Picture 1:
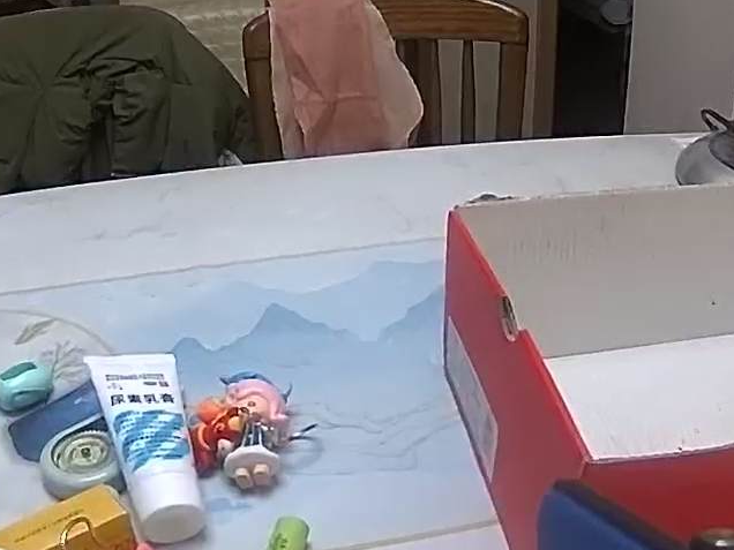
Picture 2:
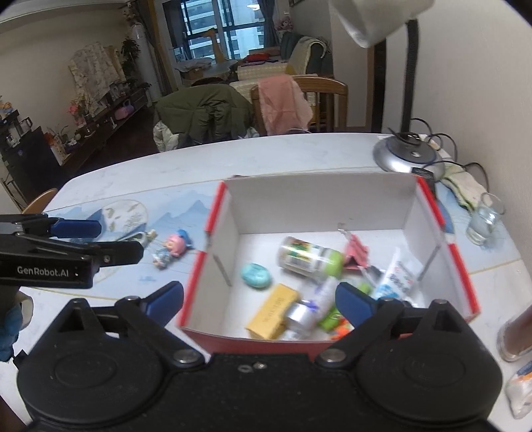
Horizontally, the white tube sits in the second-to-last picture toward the left.
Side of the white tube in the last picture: right.
